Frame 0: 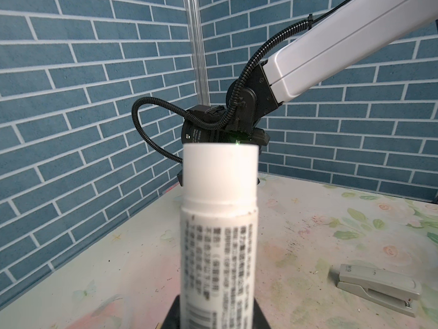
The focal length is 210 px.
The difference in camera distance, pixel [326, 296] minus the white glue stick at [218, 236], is 286 millimeters.
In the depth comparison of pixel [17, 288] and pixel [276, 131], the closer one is pixel [17, 288].
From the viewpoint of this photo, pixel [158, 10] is 640 millimeters away.
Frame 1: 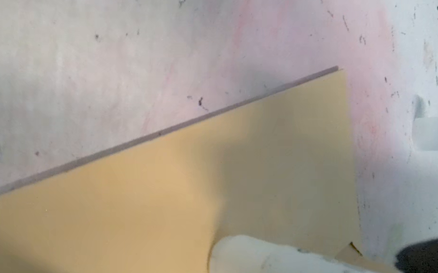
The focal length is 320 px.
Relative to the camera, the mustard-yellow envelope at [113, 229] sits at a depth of 92 millimeters.
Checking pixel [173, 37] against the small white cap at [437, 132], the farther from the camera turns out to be the small white cap at [437, 132].
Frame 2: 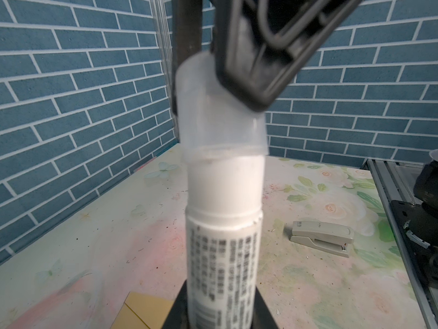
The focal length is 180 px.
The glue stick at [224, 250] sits 50 millimeters from the camera.
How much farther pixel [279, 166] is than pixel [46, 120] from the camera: 179 millimeters.
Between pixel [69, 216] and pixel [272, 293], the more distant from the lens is pixel [69, 216].
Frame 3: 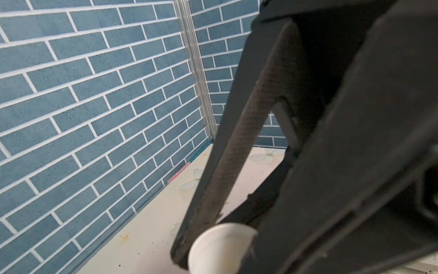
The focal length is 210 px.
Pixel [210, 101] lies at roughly 854 millimeters from the camera.
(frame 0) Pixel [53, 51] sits 439 millimeters from the camera.
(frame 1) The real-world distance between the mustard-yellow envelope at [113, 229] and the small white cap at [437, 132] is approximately 301 millimeters.
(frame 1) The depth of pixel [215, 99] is 134 millimeters.
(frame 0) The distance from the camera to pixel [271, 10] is 621 millimeters.
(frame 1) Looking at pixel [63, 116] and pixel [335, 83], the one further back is pixel [335, 83].
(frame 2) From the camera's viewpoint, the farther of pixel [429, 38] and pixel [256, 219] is pixel [429, 38].
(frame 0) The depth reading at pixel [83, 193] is 516 millimeters.
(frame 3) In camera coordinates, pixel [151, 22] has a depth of 657 millimeters.
